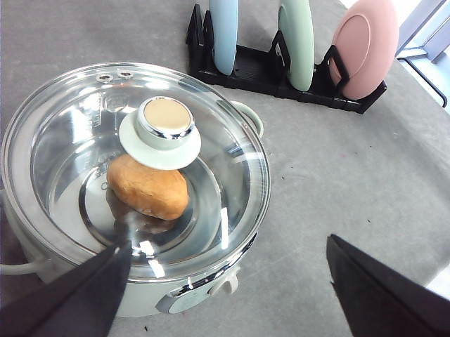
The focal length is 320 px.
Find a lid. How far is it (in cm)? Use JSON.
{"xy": [63, 140], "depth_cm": 33.4}
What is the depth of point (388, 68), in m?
0.59
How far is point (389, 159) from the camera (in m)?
0.68
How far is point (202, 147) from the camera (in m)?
0.42
